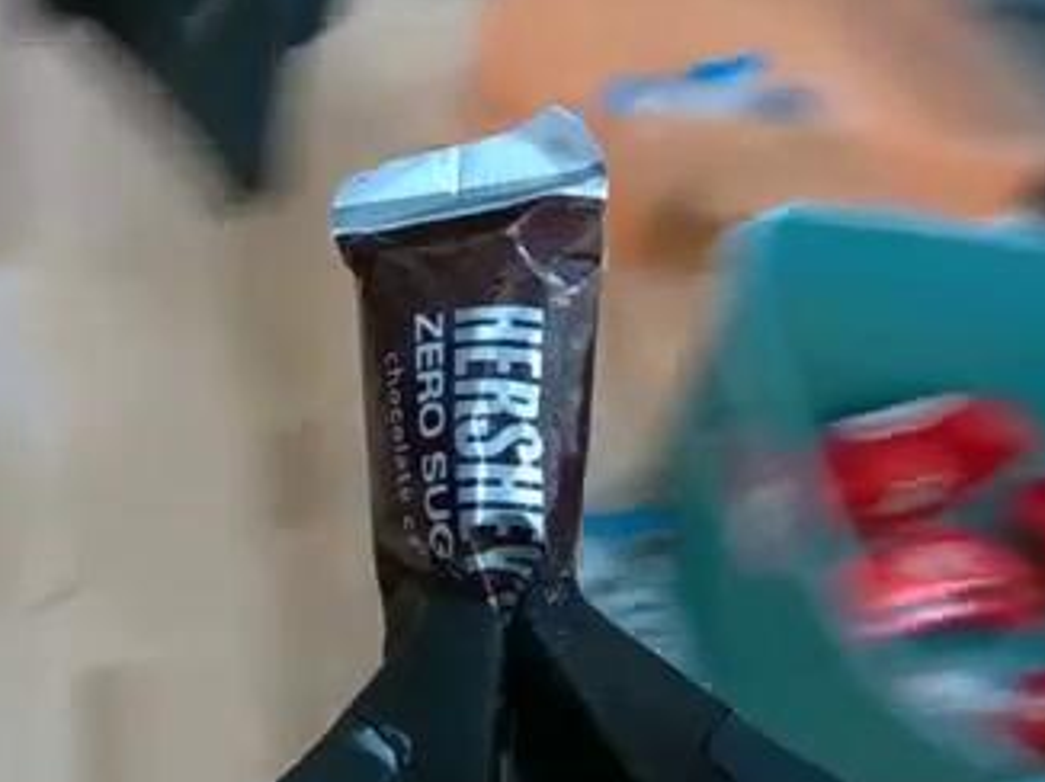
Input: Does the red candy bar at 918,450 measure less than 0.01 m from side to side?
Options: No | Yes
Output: No
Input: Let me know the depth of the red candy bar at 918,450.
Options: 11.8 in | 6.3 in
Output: 11.8 in
